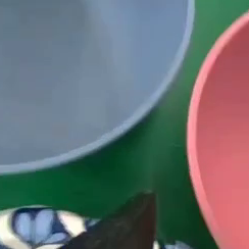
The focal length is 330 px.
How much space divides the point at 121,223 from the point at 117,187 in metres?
0.108

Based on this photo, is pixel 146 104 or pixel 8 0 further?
pixel 8 0

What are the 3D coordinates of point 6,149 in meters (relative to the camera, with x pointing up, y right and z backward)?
(-0.013, -0.057, -0.176)

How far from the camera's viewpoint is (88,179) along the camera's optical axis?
18.8cm

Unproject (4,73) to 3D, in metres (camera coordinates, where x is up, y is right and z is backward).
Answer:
(0.029, -0.066, -0.205)

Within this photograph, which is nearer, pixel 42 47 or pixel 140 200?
pixel 140 200

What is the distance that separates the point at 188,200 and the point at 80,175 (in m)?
0.062

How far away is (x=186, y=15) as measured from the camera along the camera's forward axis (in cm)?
13.7

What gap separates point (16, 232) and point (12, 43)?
0.116 metres

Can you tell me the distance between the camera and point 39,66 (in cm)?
20.6

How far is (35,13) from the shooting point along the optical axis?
21.4 cm

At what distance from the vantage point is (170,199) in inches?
7.25

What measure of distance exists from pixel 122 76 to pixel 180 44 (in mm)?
57

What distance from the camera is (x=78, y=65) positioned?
20.6 centimetres

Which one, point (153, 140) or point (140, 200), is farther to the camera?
point (153, 140)

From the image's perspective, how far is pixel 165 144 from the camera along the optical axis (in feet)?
0.634

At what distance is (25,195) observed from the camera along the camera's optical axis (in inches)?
7.30

